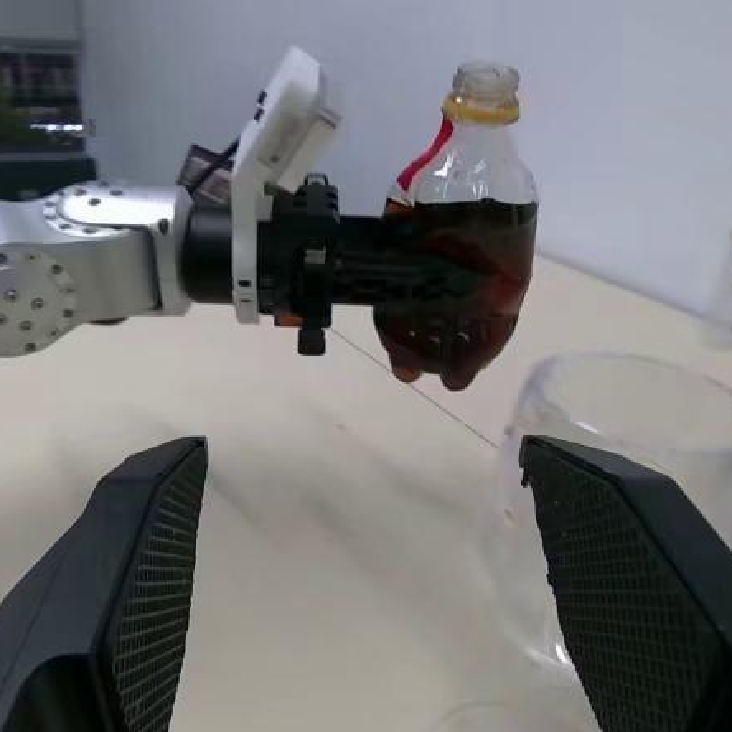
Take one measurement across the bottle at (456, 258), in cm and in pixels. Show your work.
Physical size ≈ 14.4 cm
Edges: (444, 383), (475, 63)
Apparent size = √((475 − 444)² + (383 − 63)²) = 321 px
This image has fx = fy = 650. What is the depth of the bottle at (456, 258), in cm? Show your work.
Distance = focal length × physical size / apparent size = 650 × 14.4 / 321 = 29.2 cm
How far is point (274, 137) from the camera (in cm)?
24.5
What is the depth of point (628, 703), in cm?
7.1
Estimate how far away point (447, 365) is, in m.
0.315
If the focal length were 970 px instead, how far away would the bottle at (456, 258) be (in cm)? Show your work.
Distance = focal length × physical size / apparent size = 970 × 14.4 / 321 = 43.5 cm
